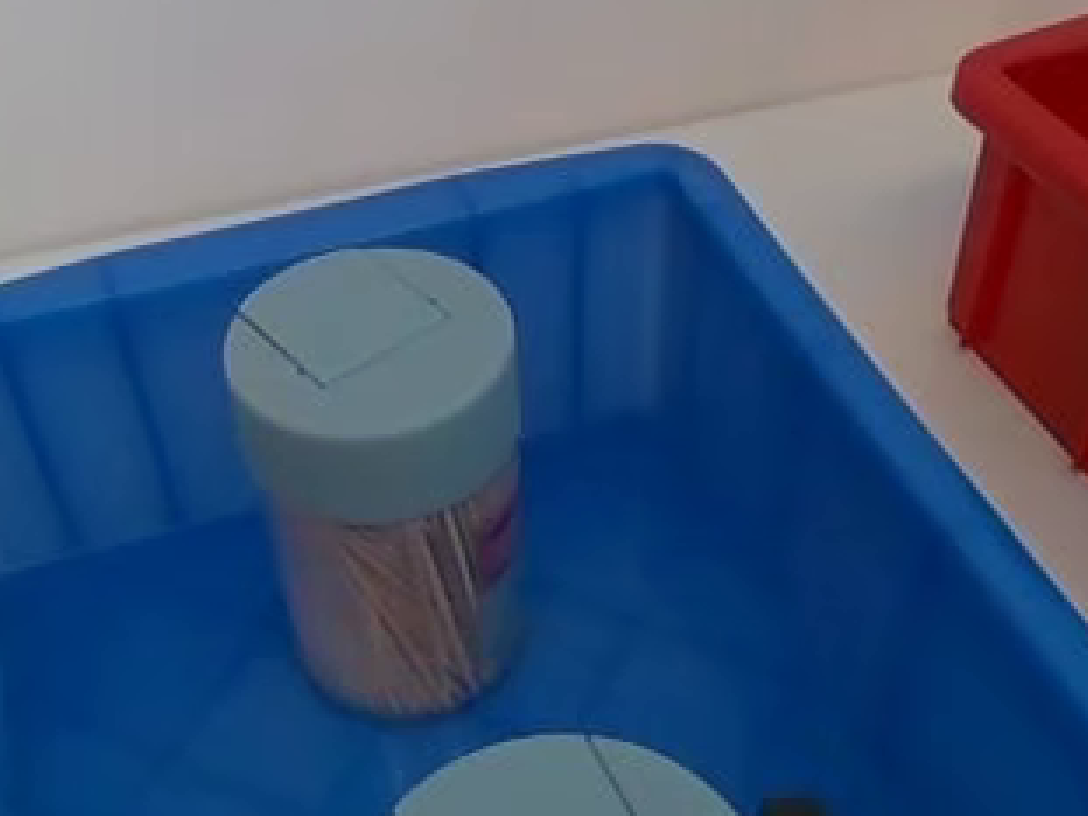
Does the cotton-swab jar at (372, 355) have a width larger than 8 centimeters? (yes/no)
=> no
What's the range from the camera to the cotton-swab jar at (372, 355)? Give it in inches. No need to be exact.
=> 9 inches
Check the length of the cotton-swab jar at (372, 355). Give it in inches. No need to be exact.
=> 3 inches
